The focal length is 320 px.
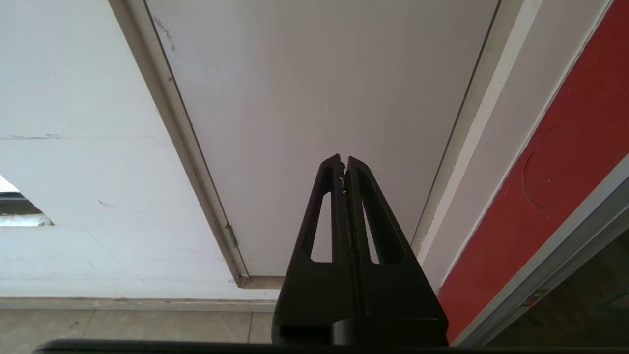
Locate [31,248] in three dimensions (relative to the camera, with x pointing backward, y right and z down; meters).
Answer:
(-0.914, -0.821, 0.204)

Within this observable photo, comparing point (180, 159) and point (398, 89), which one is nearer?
point (398, 89)

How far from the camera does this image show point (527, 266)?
0.58 m

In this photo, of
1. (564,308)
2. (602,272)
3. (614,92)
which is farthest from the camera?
(564,308)

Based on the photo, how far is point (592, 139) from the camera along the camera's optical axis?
17.34 inches

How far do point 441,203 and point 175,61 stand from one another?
0.62m

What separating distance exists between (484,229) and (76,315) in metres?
1.42

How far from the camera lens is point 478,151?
0.60 metres

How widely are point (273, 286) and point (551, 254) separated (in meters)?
0.78

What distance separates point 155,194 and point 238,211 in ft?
0.63

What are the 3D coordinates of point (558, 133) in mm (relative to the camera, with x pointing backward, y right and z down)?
(-502, 381, -69)

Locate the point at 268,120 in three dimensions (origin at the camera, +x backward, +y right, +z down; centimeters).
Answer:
(-59.6, -8.9, -10.7)

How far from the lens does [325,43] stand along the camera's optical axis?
48.9 centimetres

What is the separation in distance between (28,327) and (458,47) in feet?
5.39

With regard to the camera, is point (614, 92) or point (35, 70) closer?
point (614, 92)

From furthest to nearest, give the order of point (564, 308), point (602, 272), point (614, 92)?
point (564, 308), point (602, 272), point (614, 92)

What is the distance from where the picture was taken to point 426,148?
2.108ft

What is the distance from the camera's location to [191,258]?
925mm

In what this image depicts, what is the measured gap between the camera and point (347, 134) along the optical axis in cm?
61.8

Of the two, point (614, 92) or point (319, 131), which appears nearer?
point (614, 92)

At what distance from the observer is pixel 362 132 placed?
0.61 metres

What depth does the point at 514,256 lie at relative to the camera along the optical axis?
24.32 inches

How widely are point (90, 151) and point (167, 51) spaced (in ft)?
0.94
